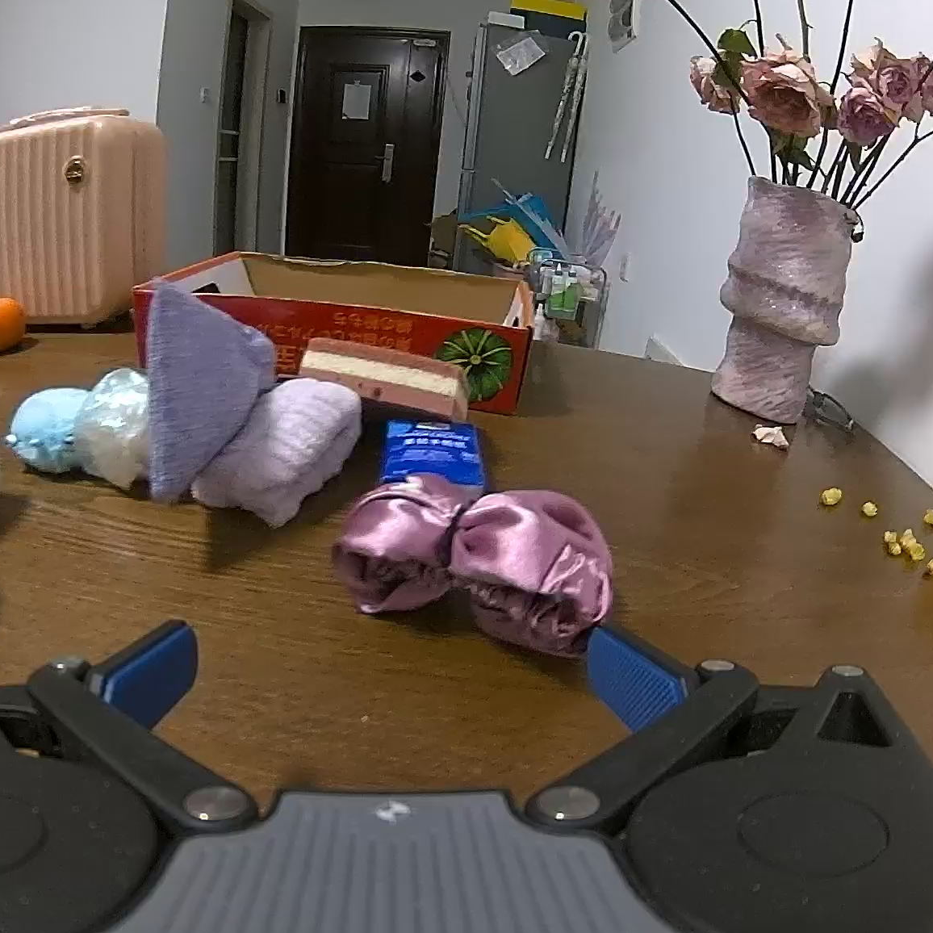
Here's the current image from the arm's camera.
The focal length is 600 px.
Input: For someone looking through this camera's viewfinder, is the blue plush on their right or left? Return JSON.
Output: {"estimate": "left"}
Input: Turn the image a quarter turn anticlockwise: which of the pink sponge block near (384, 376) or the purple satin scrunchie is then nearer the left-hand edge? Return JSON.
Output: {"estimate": "the pink sponge block"}
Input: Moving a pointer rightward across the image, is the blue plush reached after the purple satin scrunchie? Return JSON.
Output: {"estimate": "no"}
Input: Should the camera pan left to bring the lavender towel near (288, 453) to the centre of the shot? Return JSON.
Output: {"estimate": "yes"}
